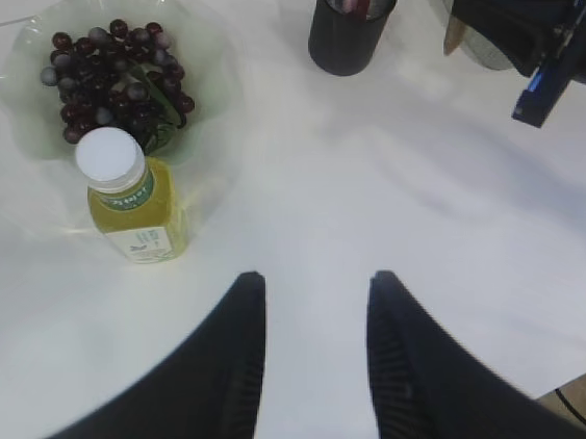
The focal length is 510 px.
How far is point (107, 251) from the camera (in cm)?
50.7
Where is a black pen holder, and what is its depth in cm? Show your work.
Position in the image: (344, 39)
Edge pixels: (313, 14), (383, 27)
Apparent span = √((383 − 313)² + (27 − 14)²) = 71 px
Real span ≈ 7.8 cm
Depth = focal length × real span / apparent span = 510 × 7.8 / 71 = 56.0 cm
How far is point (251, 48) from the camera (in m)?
0.61
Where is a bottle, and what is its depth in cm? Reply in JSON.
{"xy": [133, 204], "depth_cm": 36.9}
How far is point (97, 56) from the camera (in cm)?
53.3
